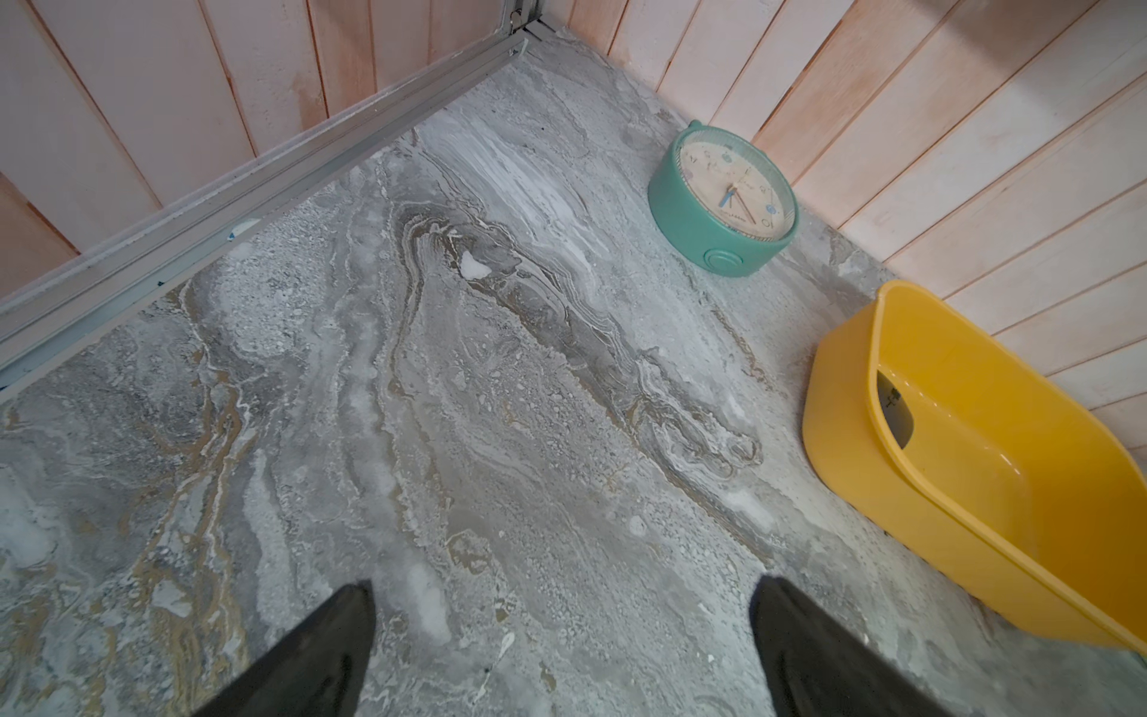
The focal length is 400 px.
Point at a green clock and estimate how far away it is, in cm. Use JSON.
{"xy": [723, 202], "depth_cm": 31.8}
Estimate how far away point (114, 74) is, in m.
0.203
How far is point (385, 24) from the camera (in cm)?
32.5
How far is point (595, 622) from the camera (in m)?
0.196
